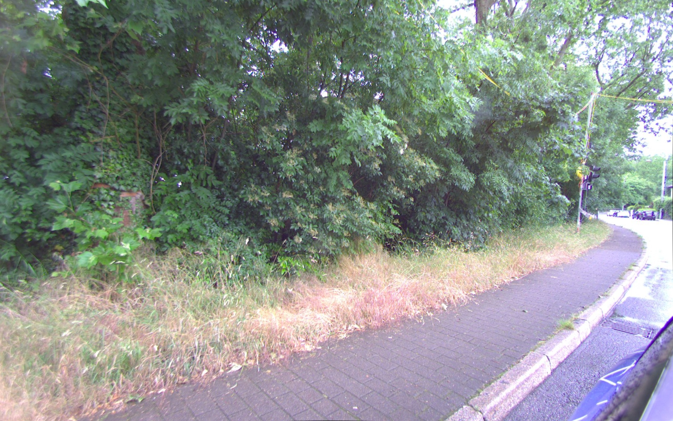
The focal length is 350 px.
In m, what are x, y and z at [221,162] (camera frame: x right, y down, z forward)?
(-1.41, -0.54, 4.42)

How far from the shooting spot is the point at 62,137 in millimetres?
3715

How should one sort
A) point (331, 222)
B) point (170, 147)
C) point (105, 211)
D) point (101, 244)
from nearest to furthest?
point (101, 244) → point (105, 211) → point (170, 147) → point (331, 222)

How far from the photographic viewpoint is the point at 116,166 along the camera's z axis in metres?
3.95

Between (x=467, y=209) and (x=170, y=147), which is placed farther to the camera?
(x=467, y=209)

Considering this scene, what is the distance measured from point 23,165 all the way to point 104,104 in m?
0.98

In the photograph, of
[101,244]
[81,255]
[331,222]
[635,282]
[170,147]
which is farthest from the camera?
[635,282]

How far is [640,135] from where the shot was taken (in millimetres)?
24182

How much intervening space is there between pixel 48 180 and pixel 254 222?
8.65 feet

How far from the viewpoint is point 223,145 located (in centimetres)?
442

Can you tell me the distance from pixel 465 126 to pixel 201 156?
194 inches

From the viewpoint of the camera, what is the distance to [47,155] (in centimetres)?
337

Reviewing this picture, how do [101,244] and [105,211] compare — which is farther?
[105,211]

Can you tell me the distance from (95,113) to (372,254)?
15.5ft

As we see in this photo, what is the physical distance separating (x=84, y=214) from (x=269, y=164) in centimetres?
215

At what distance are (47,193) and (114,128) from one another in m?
0.93

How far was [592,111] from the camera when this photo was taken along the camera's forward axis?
14.4 meters

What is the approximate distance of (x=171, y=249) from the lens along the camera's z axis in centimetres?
429

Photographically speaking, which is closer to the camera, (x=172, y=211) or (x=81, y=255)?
(x=81, y=255)

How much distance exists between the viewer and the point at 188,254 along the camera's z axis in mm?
4036

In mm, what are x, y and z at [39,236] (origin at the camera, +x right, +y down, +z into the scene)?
(-3380, 336, 4024)

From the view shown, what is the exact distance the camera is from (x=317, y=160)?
5.28m

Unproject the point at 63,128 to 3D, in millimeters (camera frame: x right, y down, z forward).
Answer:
(-2946, -817, 3816)
